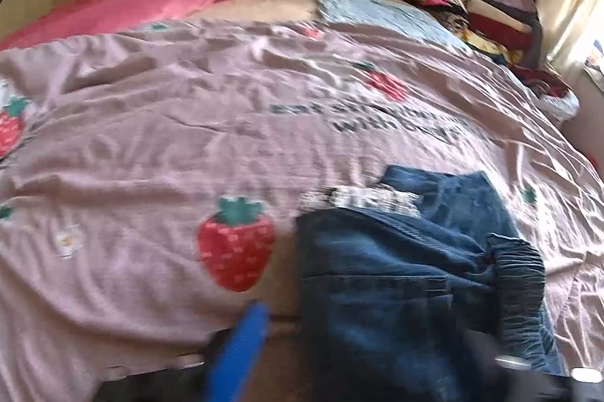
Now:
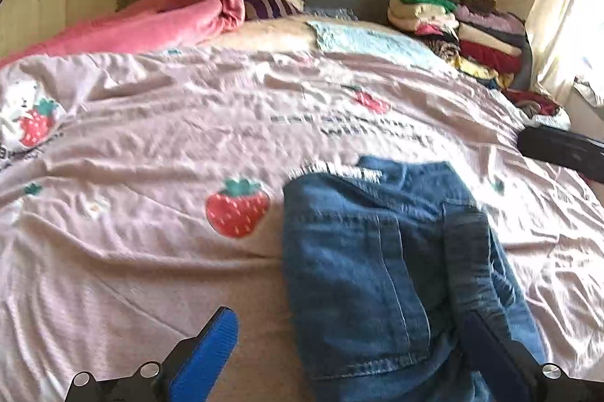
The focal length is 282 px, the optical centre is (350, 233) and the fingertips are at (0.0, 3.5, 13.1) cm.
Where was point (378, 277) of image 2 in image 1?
[421, 360]
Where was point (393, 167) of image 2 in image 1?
[426, 183]
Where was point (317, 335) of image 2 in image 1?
out of view
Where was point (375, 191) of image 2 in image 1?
[412, 229]
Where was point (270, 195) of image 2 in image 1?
[275, 219]
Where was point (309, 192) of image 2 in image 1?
[332, 242]
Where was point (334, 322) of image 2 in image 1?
out of view
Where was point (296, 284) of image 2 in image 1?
[321, 374]
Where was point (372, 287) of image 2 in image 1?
[414, 375]
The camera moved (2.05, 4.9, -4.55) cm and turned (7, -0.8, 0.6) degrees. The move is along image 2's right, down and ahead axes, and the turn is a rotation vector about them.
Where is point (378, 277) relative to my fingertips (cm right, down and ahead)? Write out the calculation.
In image 1: (421, 360)
Lens distortion: too large to triangulate
Depth by eye ~ 15.9 cm
Right of the camera = (x - centre x) * depth / focal length = (378 - 350) * 15.9 / 282 = 1.6 cm
Down from the camera = (y - centre y) * depth / focal length = (277 - 233) * 15.9 / 282 = 2.5 cm
Offset = (right, down, depth) - fingertips = (1.6, 2.5, 15.9) - (0.0, 3.5, 13.1) = (1.6, -1.0, 2.8) cm
Between the fingers? no
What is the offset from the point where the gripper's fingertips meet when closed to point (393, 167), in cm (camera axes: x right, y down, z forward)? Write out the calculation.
In image 1: (426, 183)
Lens distortion: small
Without the rotation = (426, 183) rotated by (-7, 0.8, -0.6) degrees = (429, 217)
Shift in y = 217 - 167 = 50 px
Pixels from centre = 217 - 233 = -16 px
Depth = (focal length * move down - pixels from centre * move ahead) / shift = (282 * 4.9 - (-16) * (-4.55)) / 50 = (1381.8 - 72.8) / 50 = 1309 / 50 = 26.2 cm
Right of the camera ~ 4.2 cm
Down from the camera ~ -6.3 cm
Offset = (right, down, depth) - fingertips = (4.2, -6.3, 26.2) - (0.0, 3.5, 13.1) = (4.2, -9.8, 13.1) cm
Between the fingers? no
